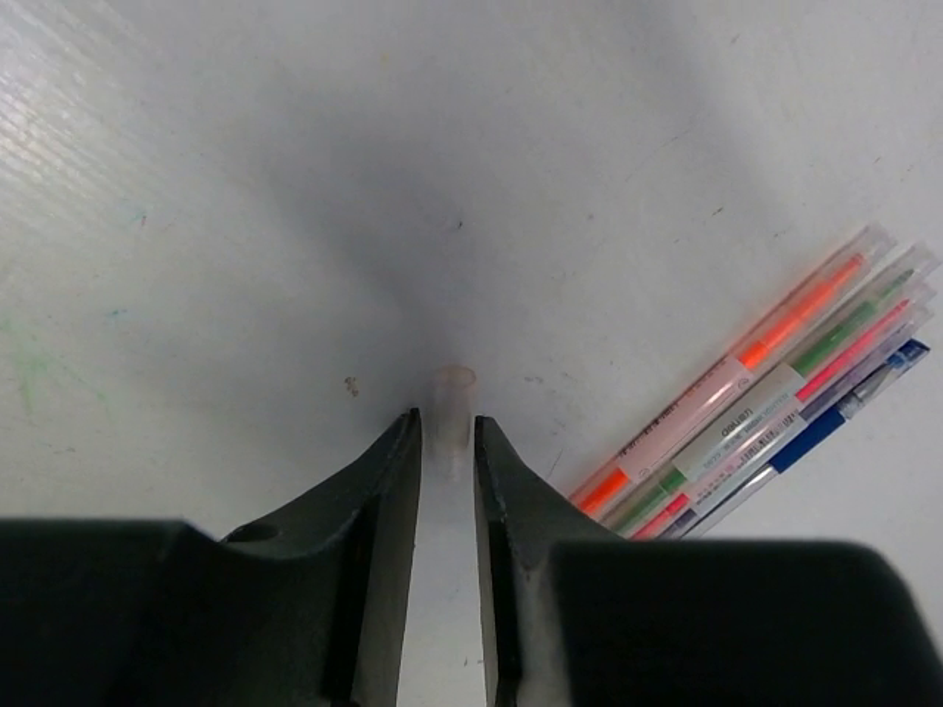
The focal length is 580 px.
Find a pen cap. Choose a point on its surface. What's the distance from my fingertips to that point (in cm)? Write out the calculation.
Where the fingertips would meet: at (446, 425), depth ≈ 14.9 cm
Pen cap: at (803, 308), depth ≈ 17.1 cm
Forward = object depth - fingertip depth = 17.1 - 14.9 = 2.2 cm
Right of the fingertips ≈ 10.6 cm
Down from the fingertips ≈ -3.2 cm
Straight-line distance = √(forward² + right² + down²) = √(2.2² + 10.6² + (-3.2)²) = 11.3 cm
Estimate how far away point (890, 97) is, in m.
0.144
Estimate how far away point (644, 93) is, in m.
0.123
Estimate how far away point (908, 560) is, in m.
0.310
